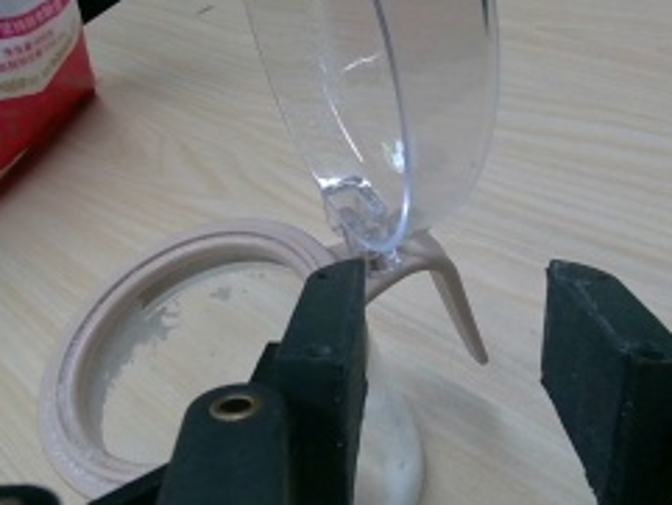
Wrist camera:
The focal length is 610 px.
Operator: In terms of distance from the camera, does pixel (400, 288) exceed pixel (96, 146)? (yes/no)
Robot: no
Operator: I want the one farther from the camera, pixel (40, 481) or pixel (439, 478). Answer in a sentence.
Robot: Checking pixel (40, 481) against pixel (439, 478), the farther from the camera turns out to be pixel (40, 481).
Operator: Which is nearest the camera out of pixel (436, 408) and pixel (667, 54)? Answer in a sentence.
Robot: Of pixel (436, 408) and pixel (667, 54), the one in front from the camera's view is pixel (436, 408).
Operator: Give me the direct distance from pixel (40, 481) to pixel (400, 288). Answer in a sentence.
Robot: Going straight from pixel (40, 481) to pixel (400, 288) covers 16.3 cm.
Operator: Could you estimate how far pixel (620, 163) is from the camera? Answer in a sentence.
Robot: Measured from the camera, pixel (620, 163) is 26.5 cm away.
Operator: How much is the distance from pixel (667, 54) to pixel (620, 163)? Answer in a sentence.
Robot: In the real scene, pixel (667, 54) and pixel (620, 163) are separated by 8.7 cm, point to point.
